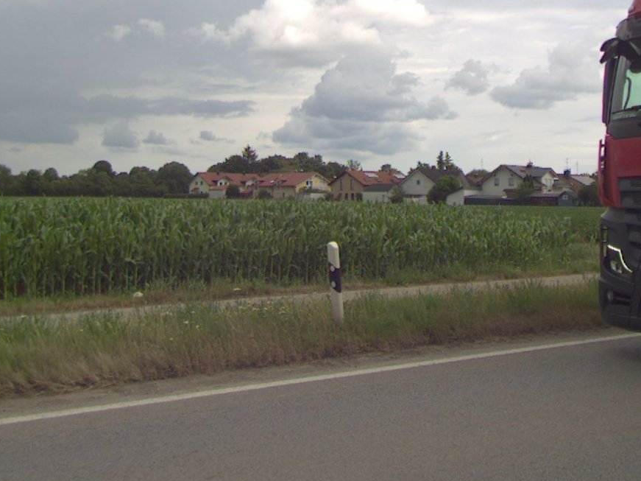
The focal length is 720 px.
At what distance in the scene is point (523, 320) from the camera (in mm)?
8448

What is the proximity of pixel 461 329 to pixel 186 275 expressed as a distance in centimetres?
704

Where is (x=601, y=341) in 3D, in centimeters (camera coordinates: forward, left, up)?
(776, -290, -99)

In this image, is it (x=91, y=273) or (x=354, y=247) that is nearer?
(x=91, y=273)

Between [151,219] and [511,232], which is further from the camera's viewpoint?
[511,232]

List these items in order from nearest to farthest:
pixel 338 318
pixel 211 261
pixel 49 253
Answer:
pixel 338 318 → pixel 49 253 → pixel 211 261

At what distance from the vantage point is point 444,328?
7.81 m

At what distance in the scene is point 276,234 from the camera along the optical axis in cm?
1472

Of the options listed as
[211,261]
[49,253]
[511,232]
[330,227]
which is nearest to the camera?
[49,253]

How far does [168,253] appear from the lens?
1346 centimetres

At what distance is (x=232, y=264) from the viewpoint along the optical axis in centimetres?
1425

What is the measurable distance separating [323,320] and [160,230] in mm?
7124

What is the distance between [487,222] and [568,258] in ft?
9.00

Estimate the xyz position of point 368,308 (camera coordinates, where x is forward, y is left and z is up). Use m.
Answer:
(8.12, -0.52, -0.71)

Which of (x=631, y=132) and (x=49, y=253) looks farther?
(x=49, y=253)

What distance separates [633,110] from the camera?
309 inches

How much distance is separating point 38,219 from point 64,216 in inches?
17.7

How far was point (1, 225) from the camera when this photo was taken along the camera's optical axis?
468 inches

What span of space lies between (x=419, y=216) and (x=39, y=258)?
10.6 metres

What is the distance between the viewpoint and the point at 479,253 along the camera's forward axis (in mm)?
17848

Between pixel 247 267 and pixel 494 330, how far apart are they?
7847 mm

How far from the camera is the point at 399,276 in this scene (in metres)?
14.8

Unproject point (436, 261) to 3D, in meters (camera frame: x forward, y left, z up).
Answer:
(15.87, -2.49, -0.42)
